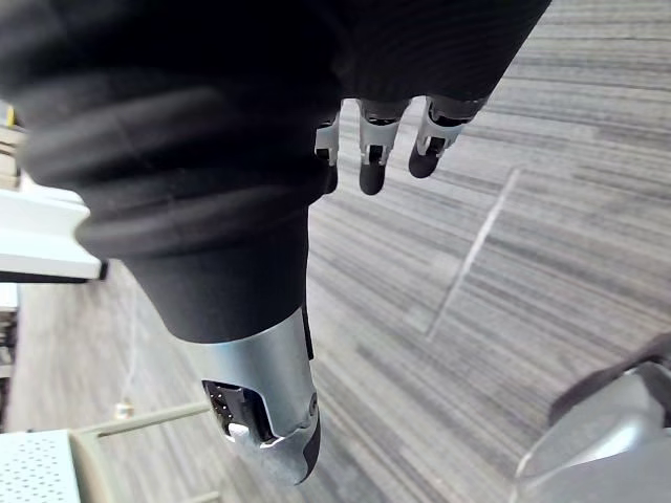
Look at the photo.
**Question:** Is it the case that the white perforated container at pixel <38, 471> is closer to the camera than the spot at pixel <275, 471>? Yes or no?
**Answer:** No

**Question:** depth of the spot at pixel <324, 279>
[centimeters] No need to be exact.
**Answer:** Approx. 72 centimeters

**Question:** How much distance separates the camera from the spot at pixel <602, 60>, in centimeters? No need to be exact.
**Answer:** Approx. 42 centimeters

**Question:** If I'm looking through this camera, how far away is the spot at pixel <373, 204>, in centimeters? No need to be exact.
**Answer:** Approx. 65 centimeters

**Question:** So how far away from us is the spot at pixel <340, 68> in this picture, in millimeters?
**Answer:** Approx. 63 millimeters

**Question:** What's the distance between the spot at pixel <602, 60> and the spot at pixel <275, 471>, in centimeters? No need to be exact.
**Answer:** Approx. 60 centimeters

